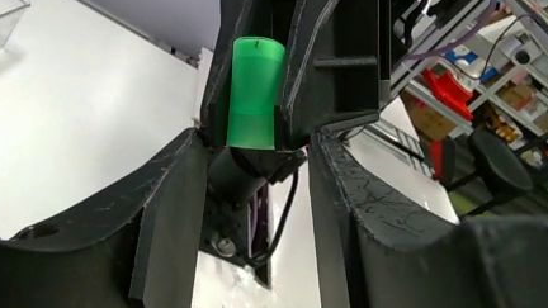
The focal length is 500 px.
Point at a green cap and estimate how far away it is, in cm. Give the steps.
Position in the image: (256, 55)
Edges: (249, 147), (260, 37)
Size in pixels = sqrt((260 - 249)^2 + (147 - 37)^2) = 111 px
Real size: about 3.3 cm
Depth = focal length * real size / size in pixels = 500 * 3.3 / 111 = 14.9 cm
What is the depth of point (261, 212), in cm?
62.6
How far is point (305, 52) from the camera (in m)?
0.157
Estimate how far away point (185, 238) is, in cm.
10.9
